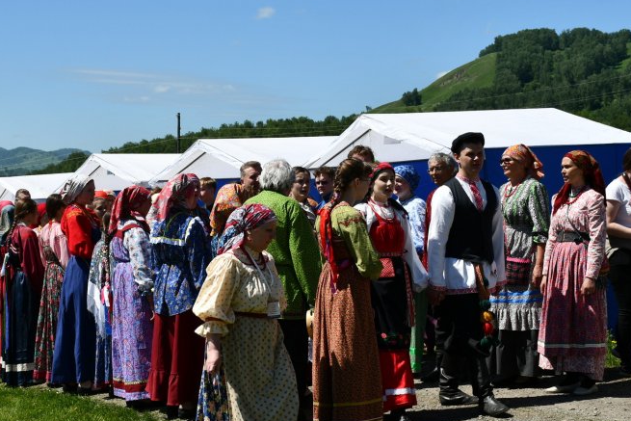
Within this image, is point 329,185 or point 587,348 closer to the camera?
point 587,348

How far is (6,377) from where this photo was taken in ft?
31.1

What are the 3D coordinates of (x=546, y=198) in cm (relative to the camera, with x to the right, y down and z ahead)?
(177, -9, 762)

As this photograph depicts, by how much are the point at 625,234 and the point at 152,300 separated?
3.79 m

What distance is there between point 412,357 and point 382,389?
2018 millimetres

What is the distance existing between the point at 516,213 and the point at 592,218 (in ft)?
2.07

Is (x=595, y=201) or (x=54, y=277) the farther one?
(x=54, y=277)

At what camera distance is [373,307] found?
20.9 ft

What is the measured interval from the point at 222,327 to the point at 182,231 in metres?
1.80

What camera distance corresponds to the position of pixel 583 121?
1272 centimetres

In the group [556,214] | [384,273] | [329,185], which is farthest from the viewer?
[329,185]

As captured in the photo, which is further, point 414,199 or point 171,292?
point 414,199

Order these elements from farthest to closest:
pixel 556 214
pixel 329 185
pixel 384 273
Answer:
1. pixel 329 185
2. pixel 556 214
3. pixel 384 273

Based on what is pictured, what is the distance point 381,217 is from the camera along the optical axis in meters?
6.39

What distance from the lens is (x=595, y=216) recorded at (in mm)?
7192

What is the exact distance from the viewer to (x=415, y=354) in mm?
8072

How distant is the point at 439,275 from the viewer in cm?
656

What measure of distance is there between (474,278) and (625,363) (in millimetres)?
2281

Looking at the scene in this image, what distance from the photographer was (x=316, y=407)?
6062mm

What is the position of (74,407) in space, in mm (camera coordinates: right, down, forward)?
(-1969, 1608, 7897)

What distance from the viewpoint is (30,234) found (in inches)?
379

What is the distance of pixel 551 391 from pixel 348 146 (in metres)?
5.87

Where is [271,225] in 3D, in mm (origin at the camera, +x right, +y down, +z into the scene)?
(-245, 85, 5392)
